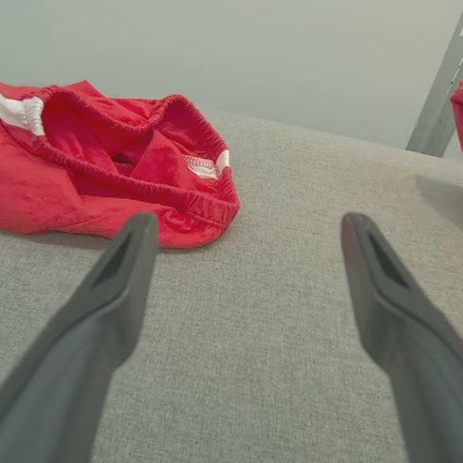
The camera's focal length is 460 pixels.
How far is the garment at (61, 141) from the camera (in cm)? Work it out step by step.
True span ≈ 9.3 cm
Edges: (53, 230), (67, 86)
Apparent span = √((67 - 53)² + (230 - 86)²) = 145 px
Distance from the camera = focal length × true span / apparent span = 460 × 9.3 / 145 = 29.5 cm
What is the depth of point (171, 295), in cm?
26.4
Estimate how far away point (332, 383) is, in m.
0.237
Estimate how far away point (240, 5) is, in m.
0.747
